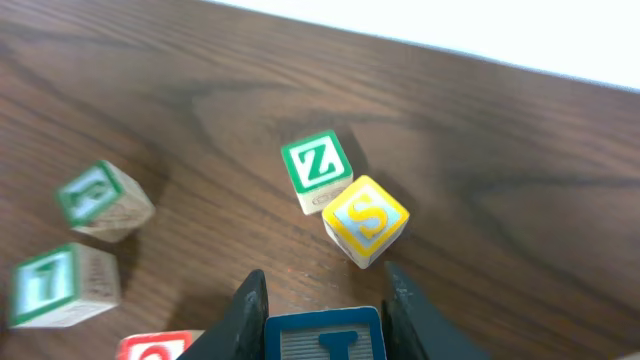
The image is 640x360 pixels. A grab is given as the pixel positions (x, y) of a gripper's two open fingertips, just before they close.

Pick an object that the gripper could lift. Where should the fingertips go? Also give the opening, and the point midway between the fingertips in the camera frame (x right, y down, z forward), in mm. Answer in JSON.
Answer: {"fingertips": [[110, 153], [165, 242]], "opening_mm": 78, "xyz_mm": [-108, 10, 193]}

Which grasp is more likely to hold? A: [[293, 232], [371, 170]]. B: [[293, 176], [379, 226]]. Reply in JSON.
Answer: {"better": "A", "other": "too_narrow"}

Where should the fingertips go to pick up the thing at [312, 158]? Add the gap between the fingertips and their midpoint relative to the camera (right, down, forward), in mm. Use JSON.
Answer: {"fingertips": [[296, 234], [377, 175]], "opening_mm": 56, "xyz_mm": [12, 14, 178]}

